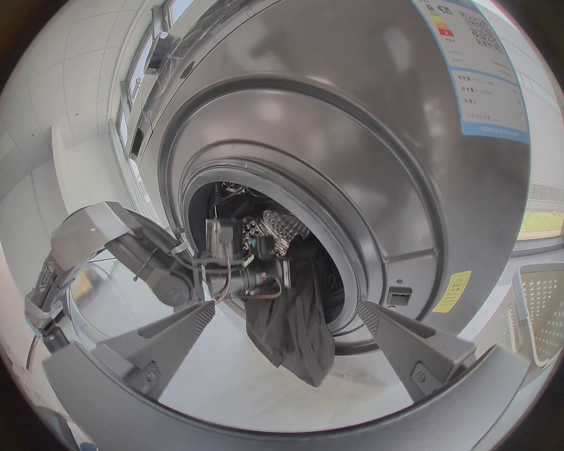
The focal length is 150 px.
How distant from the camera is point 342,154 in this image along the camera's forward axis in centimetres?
8.5

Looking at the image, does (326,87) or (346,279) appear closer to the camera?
(326,87)

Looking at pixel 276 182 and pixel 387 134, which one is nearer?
pixel 387 134

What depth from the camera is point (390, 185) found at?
79mm

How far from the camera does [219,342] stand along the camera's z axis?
1.793 ft

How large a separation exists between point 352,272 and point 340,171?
0.090 m

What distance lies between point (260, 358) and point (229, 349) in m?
0.151

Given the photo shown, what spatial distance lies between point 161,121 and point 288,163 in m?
0.185

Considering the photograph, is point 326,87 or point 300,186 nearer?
point 326,87

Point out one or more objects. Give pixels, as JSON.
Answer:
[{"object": "garment", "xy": [294, 334]}]

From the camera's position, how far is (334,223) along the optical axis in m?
0.114

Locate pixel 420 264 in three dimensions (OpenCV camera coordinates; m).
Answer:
(0.105, 0.030, 0.089)

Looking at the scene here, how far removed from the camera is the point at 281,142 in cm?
10.0

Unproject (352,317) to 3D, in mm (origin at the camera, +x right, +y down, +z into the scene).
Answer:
(86, 114, 161)

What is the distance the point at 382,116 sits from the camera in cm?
6.1

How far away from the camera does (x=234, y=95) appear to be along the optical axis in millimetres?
91

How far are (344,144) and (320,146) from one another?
0.050 ft

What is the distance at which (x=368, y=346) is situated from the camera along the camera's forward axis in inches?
7.05
